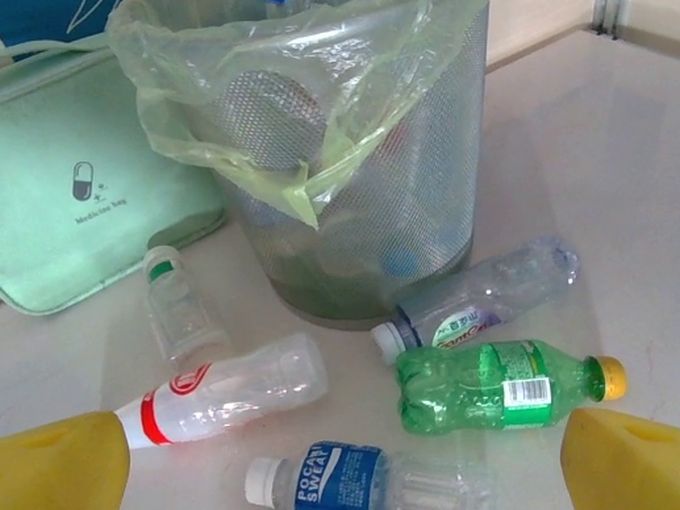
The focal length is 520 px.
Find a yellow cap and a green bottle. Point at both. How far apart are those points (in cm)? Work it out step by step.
Yellow cap: pixel (616, 380), depth ≈ 35.9 cm
Green bottle: pixel (499, 384), depth ≈ 34.6 cm
Offset across the image ≈ 8.7 cm
Depth offset = 35.9 - 34.6 = 1.3 cm
Total distance = sqrt(offset across the image^2 + depth offset^2) = sqrt(8.7^2 + 1.3^2) = 8.8 cm
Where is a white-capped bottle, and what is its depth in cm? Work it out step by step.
Position in the image: (226, 393)
Edge pixels: (211, 364), (233, 426)
Apparent span = sqrt((233 - 211)^2 + (426 - 364)^2) = 66 px
True span ≈ 4.9 cm
Distance = focal length * true span / apparent span = 520 * 4.9 / 66 = 38.6 cm
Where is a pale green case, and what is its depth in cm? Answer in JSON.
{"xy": [40, 179], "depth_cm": 47.3}
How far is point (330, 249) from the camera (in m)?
0.387
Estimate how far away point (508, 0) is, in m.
0.738
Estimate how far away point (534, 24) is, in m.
0.786
